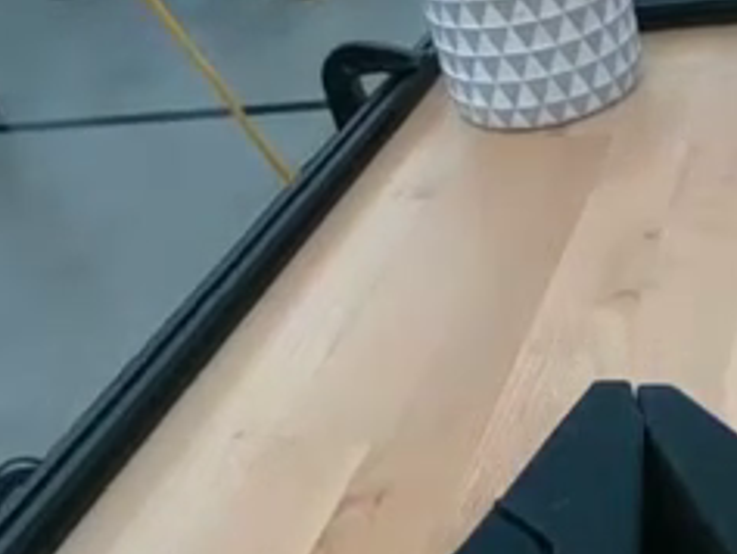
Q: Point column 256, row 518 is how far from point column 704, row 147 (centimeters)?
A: 31.1 cm
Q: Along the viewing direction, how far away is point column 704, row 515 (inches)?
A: 2.9 in
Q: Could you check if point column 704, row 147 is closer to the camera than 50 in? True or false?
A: true
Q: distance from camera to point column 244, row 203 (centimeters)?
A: 265.4 cm
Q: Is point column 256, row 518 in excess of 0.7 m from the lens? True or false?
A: false
